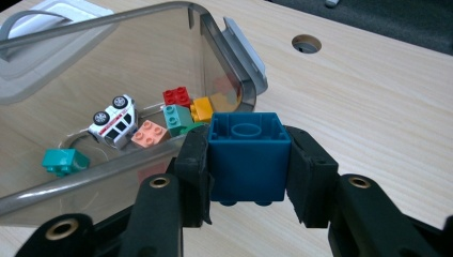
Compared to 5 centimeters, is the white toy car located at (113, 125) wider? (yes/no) no
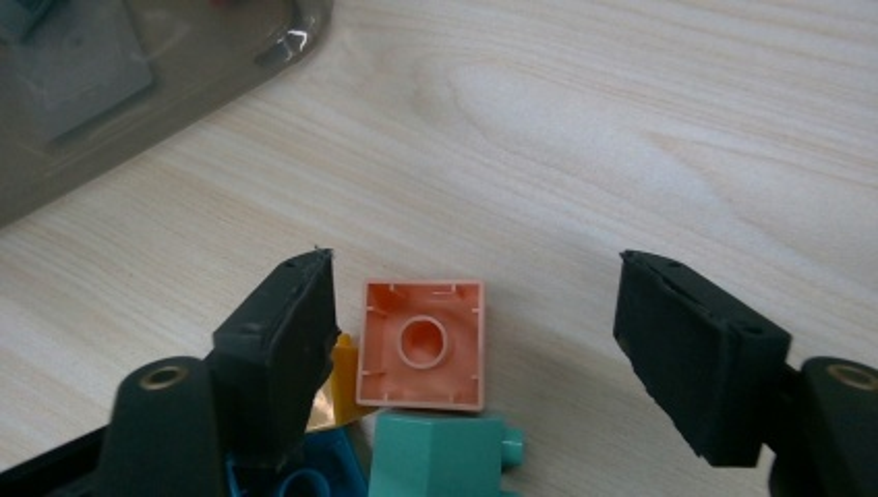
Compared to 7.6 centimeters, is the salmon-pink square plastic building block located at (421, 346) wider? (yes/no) no
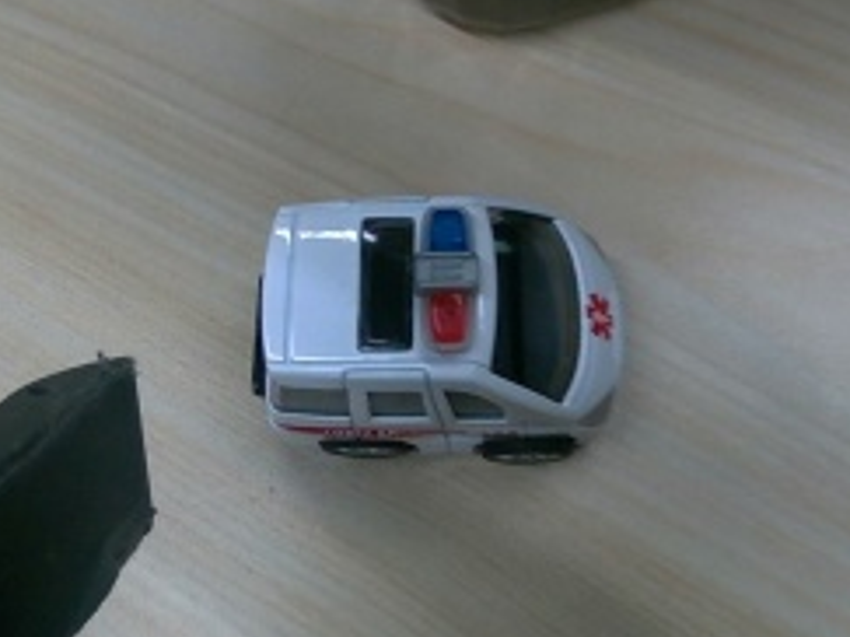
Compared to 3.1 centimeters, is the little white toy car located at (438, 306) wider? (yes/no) yes
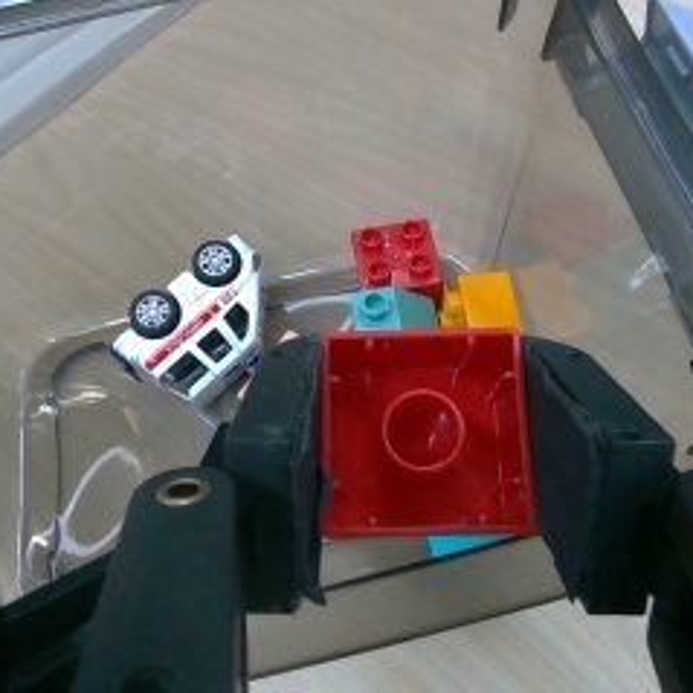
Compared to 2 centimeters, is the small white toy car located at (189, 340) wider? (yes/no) yes
